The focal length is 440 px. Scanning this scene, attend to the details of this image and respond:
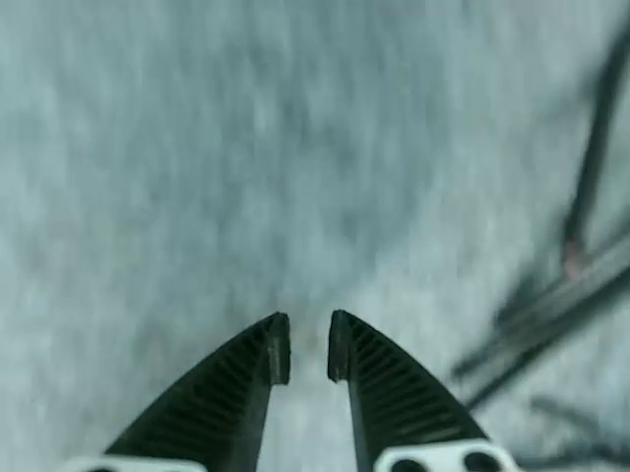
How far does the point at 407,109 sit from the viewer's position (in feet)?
0.376

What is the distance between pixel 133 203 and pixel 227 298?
38 mm

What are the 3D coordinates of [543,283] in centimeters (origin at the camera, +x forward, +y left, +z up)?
(13.4, -6.6, -1.4)

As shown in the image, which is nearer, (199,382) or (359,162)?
(199,382)

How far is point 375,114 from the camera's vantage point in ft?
0.375

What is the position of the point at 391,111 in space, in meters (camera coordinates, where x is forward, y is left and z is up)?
(0.115, -0.017, 0.032)

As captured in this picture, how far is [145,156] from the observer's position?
4.64 inches

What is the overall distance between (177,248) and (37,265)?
4.1 centimetres

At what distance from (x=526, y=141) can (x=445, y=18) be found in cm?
3.8

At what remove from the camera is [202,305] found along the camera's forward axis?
0.444ft

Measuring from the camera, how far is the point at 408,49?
0.358 feet

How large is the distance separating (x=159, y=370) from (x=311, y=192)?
7.8 cm

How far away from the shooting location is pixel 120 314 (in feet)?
0.446

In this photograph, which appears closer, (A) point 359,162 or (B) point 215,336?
(A) point 359,162

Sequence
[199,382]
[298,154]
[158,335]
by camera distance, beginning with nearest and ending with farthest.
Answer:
[199,382] < [298,154] < [158,335]

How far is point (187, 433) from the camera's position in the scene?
8.3cm

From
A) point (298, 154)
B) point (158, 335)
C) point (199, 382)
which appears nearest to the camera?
point (199, 382)

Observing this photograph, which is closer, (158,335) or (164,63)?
(164,63)

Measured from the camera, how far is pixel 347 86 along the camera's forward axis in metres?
0.112

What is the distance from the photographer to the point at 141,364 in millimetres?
143

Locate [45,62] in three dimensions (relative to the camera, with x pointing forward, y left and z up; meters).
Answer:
(0.108, 0.068, 0.043)

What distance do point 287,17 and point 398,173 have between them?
4.8 cm

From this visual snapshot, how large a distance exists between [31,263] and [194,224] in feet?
0.162
